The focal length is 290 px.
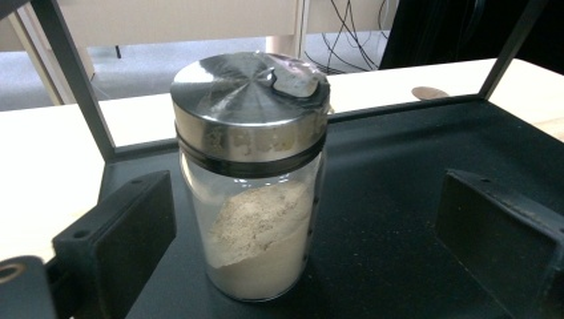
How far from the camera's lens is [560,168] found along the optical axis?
0.819ft

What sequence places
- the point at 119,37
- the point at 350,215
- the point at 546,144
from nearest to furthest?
the point at 350,215 < the point at 546,144 < the point at 119,37

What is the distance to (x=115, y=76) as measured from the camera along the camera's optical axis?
1855 mm

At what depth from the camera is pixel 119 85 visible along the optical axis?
1751 millimetres

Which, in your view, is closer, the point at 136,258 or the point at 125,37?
the point at 136,258

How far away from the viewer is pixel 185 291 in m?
0.158

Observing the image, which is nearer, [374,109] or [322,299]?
[322,299]

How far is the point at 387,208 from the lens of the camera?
0.209 metres

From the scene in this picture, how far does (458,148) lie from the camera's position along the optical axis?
0.868 feet

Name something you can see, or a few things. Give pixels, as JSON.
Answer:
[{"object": "glass jar", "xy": [257, 185]}]

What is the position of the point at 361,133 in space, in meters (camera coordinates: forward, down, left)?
(0.278, -0.025, -0.078)

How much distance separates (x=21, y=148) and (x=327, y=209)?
0.286 metres

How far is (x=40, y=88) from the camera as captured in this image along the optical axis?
156.6 centimetres

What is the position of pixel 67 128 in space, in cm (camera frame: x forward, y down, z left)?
(29.4, -3.2, 21.9)

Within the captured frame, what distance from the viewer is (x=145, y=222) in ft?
0.248

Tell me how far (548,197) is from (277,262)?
229 millimetres

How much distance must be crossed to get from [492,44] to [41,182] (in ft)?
4.259

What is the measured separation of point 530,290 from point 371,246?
126 mm
